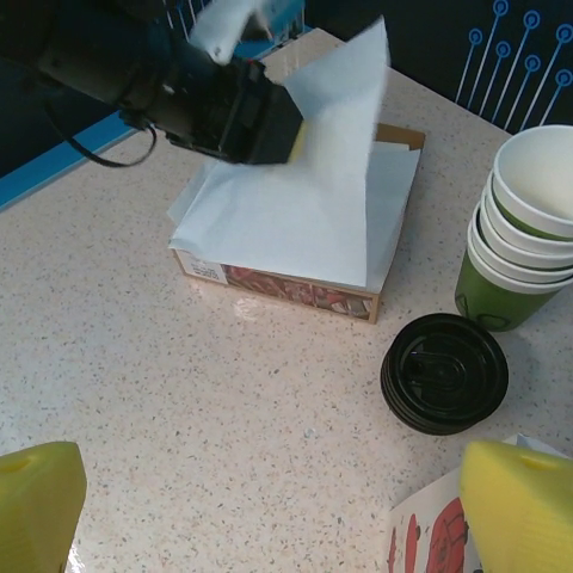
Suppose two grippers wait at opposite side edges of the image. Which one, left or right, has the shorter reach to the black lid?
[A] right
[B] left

A

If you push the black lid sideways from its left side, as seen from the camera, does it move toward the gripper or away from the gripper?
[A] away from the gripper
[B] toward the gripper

A

